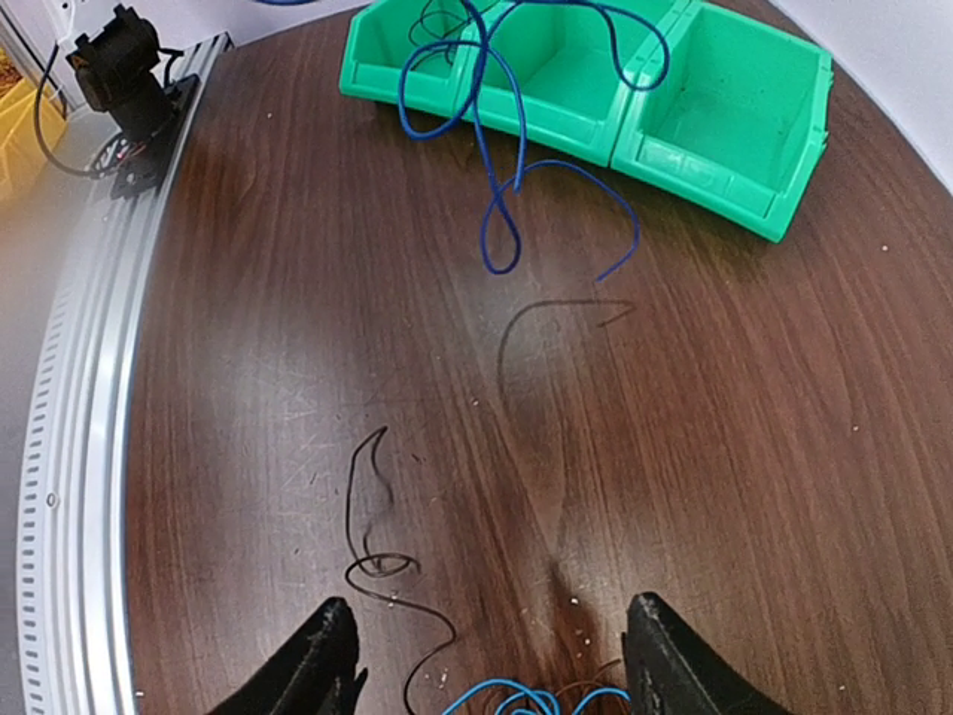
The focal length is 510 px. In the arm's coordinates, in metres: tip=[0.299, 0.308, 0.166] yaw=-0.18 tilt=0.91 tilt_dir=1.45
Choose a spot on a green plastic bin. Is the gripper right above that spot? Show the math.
Green plastic bin: pixel (730, 134)
Spot straight below the gripper: (514, 613)
Gap right in the picture ≈ 0.187 m
Gap up in the picture ≈ 0.321 m
Picture right, in the arm's axes = (cos(yaw), sin(yaw)) = (cos(-0.18), sin(-0.18)) = (0.984, -0.179)
Picture up, in the arm's axes = (-sin(yaw), cos(yaw)) = (0.179, 0.984)
Move = gap right × picture right + gap up × picture up = 0.187 × (0.984, -0.179) + 0.321 × (0.179, 0.984) = (0.241, 0.282) m
Goal = tip + move = (0.299, 0.308) + (0.241, 0.282) = (0.540, 0.590) m
Length of the move = √(0.241² + 0.282²) = 0.371 m
Lined up (within 0.02 m)? 0.371 ≥ 0.02, so no
